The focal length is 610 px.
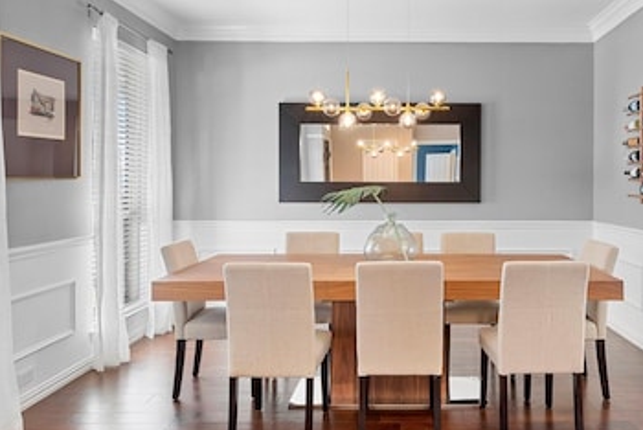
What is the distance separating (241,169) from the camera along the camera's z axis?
5691 mm

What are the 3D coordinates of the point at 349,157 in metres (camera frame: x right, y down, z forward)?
(0.27, -0.53, 5.53)

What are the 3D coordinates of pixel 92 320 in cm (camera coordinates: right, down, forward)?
(-150, 69, 430)

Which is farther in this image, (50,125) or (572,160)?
(572,160)

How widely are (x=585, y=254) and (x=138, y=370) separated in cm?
302

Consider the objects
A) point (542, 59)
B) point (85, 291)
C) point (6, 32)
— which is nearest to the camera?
point (6, 32)

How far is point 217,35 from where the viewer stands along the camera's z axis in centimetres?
561

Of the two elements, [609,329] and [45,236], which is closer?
[45,236]

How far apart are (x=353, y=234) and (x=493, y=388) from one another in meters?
2.33

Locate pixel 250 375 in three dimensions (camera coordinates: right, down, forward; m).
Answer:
(-0.30, 0.71, 2.81)

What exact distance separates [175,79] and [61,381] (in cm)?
285

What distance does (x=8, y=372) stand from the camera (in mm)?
3080

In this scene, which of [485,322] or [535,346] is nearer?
[535,346]

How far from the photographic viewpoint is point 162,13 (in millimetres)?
5190

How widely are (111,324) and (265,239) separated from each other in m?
1.74

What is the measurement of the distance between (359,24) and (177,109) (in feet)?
6.01

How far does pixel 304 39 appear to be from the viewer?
218 inches

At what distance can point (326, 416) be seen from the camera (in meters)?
3.30

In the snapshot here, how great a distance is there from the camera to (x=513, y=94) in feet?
17.7

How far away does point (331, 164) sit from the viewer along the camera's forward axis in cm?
556

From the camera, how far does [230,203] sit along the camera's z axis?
5.72 metres

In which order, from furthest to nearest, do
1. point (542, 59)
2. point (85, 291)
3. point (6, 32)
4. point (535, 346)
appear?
1. point (542, 59)
2. point (85, 291)
3. point (6, 32)
4. point (535, 346)

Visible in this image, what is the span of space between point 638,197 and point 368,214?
233 centimetres
